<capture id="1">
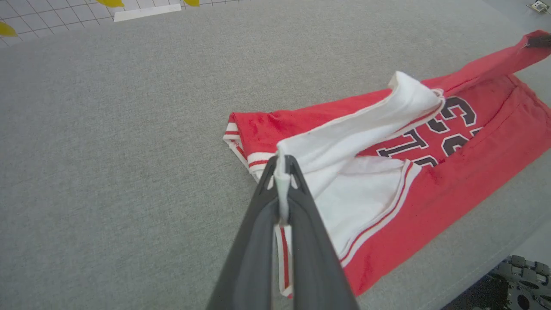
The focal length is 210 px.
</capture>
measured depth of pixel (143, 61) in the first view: 0.257 m
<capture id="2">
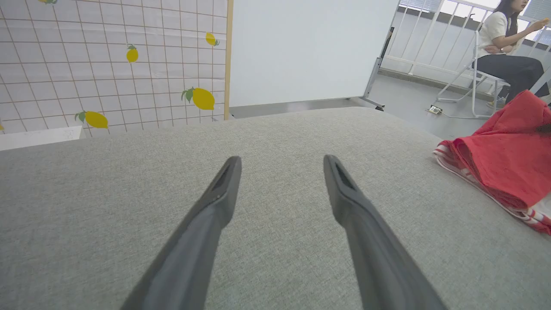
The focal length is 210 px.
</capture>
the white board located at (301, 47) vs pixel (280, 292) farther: the white board located at (301, 47)
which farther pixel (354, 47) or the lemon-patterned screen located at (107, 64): pixel (354, 47)
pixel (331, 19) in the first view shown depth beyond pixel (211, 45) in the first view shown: 0.054 m
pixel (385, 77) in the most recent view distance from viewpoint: 2.611 m
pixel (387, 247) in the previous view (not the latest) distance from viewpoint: 0.178 m
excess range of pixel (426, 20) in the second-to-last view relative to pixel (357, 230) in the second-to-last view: 0.192 m
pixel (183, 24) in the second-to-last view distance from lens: 0.307 m
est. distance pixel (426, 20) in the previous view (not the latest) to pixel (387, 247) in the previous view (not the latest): 0.408 m
